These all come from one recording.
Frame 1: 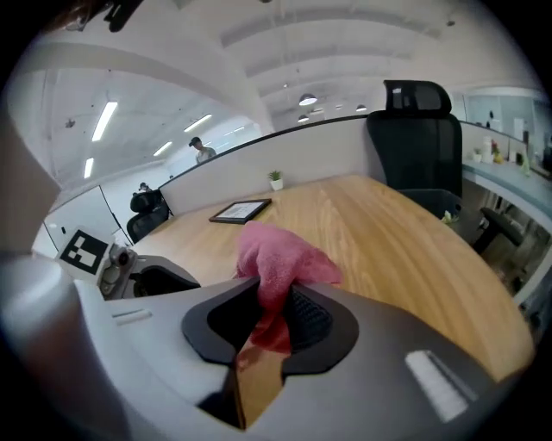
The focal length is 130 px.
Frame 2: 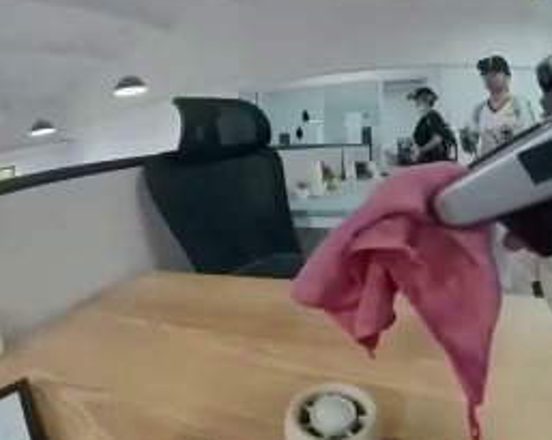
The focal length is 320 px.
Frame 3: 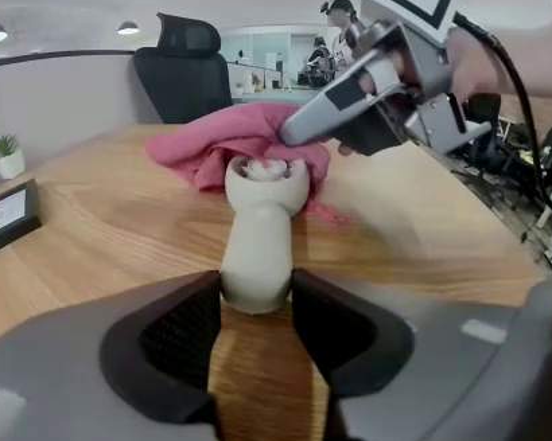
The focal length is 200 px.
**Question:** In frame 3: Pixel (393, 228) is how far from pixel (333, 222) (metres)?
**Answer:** around 0.06 m

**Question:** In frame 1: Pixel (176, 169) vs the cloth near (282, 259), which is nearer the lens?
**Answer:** the cloth near (282, 259)

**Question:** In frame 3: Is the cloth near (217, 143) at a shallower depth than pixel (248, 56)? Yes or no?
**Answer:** yes

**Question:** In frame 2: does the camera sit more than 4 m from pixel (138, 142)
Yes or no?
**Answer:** yes

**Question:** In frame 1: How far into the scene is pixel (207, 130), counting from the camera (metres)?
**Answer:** around 4.30 m

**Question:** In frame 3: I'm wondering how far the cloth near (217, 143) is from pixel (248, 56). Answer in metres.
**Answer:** around 5.50 m

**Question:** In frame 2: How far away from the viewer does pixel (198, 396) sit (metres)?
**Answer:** around 0.30 m

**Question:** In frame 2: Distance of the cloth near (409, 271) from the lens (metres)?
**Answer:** around 0.17 m

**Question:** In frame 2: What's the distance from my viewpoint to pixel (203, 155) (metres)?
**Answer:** around 0.90 m

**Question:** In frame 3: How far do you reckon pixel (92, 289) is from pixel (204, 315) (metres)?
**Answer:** around 0.10 m

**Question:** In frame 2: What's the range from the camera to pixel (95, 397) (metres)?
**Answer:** around 0.30 m

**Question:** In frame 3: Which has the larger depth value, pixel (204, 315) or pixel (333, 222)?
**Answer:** pixel (333, 222)

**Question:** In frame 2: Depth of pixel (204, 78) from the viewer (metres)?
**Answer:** around 5.44 m

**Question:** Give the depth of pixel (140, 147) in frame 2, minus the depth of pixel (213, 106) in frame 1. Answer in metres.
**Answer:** 2.71 m

